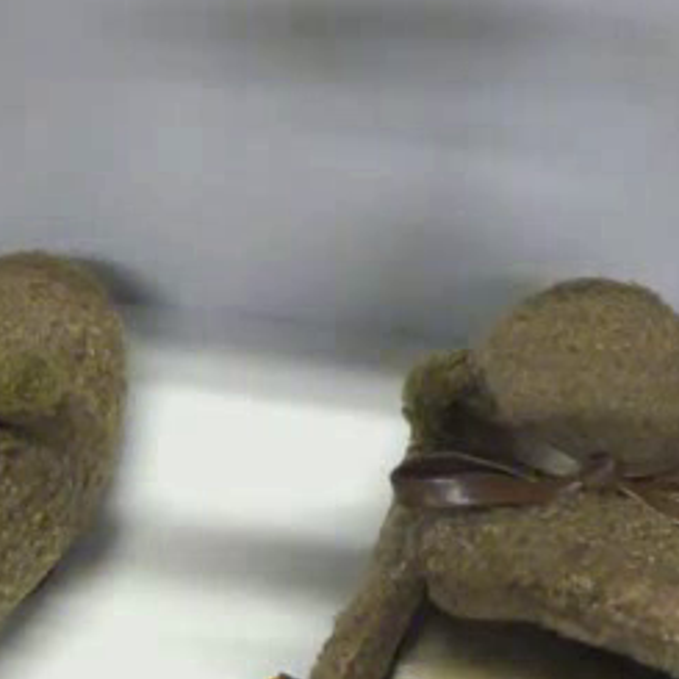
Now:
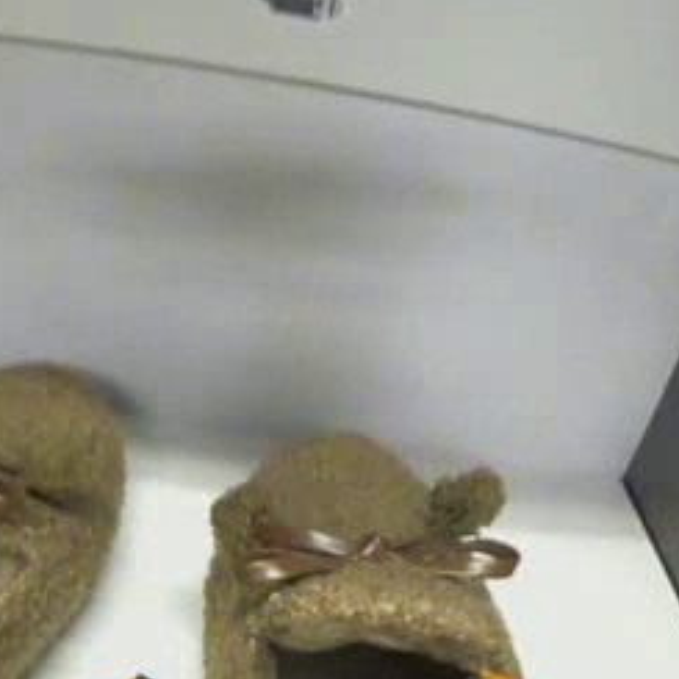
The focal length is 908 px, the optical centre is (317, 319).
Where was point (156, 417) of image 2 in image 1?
[178, 308]
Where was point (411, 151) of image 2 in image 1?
out of view
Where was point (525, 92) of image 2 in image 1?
out of view
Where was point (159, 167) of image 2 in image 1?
[167, 24]
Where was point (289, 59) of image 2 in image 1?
out of view
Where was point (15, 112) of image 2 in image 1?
out of view
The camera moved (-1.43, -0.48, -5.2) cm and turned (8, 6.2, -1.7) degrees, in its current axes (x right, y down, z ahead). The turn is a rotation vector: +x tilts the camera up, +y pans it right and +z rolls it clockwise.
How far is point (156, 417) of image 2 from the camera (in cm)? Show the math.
Match in image 1: (178, 308)
Lens distortion: too large to triangulate
Depth ≈ 35.8 cm
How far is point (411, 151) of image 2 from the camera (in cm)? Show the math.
Match in image 1: out of view, so can't triangulate
Depth ≈ 31.0 cm
